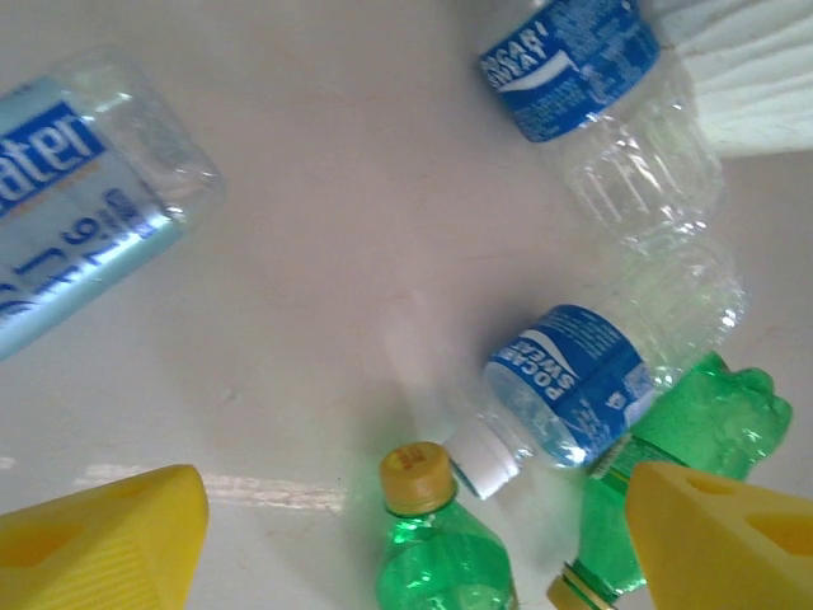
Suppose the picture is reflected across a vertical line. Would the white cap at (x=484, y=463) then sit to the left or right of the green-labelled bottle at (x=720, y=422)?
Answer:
right
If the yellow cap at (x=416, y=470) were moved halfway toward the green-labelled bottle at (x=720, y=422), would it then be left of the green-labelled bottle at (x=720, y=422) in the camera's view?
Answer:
yes
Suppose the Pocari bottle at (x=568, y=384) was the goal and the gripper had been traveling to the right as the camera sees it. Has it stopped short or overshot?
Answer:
stopped short
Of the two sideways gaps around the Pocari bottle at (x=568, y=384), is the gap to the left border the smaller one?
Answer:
no
